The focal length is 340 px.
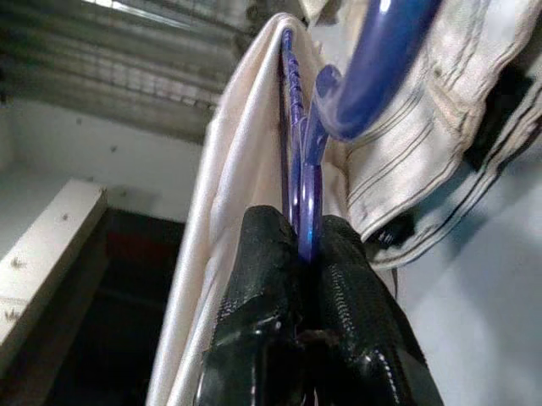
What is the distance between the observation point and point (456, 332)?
0.128m

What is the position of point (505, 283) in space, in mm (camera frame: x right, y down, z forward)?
(77, 28, 113)

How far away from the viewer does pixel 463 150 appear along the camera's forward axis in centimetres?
12.8

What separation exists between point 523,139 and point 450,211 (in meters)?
0.038

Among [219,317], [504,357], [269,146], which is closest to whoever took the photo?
[219,317]

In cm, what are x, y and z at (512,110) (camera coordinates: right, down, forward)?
(8.1, -3.0, 11.5)

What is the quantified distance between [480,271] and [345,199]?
0.074 m

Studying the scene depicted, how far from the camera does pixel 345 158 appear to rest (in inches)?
8.25

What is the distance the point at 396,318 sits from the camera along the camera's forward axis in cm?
6.1

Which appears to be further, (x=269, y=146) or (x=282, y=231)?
(x=269, y=146)

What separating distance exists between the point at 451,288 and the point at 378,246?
0.045m

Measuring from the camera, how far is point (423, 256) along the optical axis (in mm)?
158

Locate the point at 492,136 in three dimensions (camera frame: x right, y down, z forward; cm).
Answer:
(7.9, -2.3, 12.3)

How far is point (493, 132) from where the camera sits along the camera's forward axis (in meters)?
0.122

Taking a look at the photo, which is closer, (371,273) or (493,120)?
(371,273)

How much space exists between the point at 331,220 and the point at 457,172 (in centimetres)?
8.2

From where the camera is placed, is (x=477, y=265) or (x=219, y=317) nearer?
(x=219, y=317)

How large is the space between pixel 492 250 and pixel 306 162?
86mm

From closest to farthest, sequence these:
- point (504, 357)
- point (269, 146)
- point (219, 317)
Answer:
point (219, 317)
point (504, 357)
point (269, 146)

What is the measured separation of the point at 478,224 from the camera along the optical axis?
0.428ft

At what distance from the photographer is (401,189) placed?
156mm

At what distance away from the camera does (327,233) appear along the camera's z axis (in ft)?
0.258
